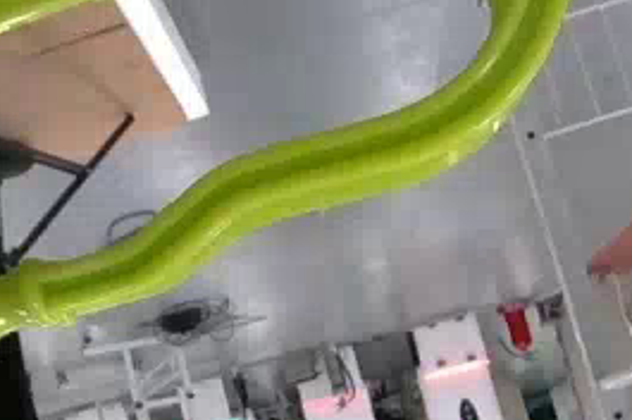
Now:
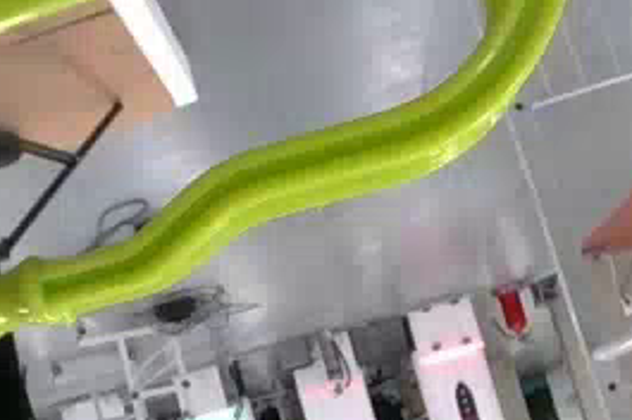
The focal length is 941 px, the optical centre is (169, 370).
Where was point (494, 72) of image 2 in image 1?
moved
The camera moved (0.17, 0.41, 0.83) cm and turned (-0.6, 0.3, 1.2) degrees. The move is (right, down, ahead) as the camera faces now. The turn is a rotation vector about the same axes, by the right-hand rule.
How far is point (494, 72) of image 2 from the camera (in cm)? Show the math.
Match in image 1: it moved, so can't triangulate
Depth by eye ≈ 20.2 cm
